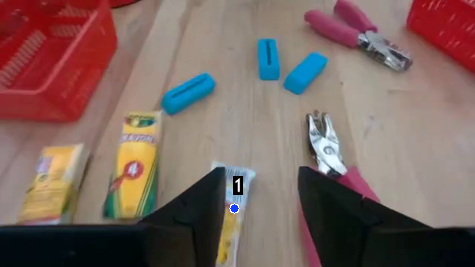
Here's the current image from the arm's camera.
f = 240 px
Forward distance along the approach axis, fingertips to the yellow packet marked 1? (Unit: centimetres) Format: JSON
{"result_cm": 4.6}
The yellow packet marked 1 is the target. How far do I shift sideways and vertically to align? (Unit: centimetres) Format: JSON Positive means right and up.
{"right_cm": -1.4, "up_cm": -5.2}
